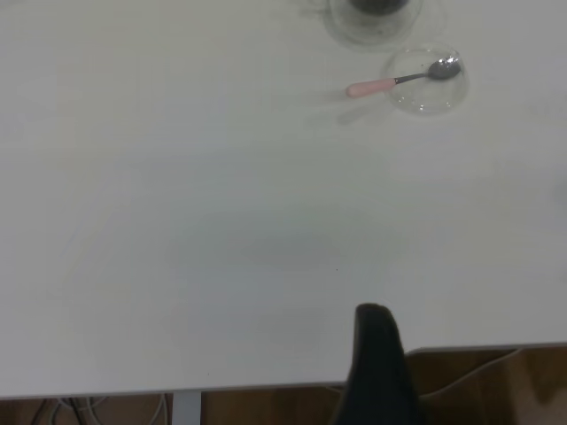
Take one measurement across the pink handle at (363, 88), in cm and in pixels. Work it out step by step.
Physical span ~ 5.3 cm
Endpoints: (346, 92), (395, 82)
Apparent span = sqrt((395 - 346)**2 + (92 - 82)**2) = 50 px
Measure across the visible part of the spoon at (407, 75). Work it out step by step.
Physical span ~ 12.7 cm
Endpoints: (346, 89), (460, 65)
Apparent span = sqrt((460 - 346)**2 + (89 - 65)**2) = 116 px
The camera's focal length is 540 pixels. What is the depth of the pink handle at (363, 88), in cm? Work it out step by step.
Distance = focal length * physical span / apparent span = 540 * 5.3 / 50 = 57.2 cm
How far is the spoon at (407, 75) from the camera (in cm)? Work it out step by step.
Distance = focal length * physical span / apparent span = 540 * 12.7 / 116 = 59.1 cm
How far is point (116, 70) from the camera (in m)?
0.588
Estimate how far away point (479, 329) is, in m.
0.470
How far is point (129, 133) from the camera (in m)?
0.554
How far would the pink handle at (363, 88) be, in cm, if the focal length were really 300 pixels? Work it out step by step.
Distance = focal length * physical span / apparent span = 300 * 5.3 / 50 = 31.8 cm
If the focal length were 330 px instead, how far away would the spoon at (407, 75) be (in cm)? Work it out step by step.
Distance = focal length * physical span / apparent span = 330 * 12.7 / 116 = 36.1 cm
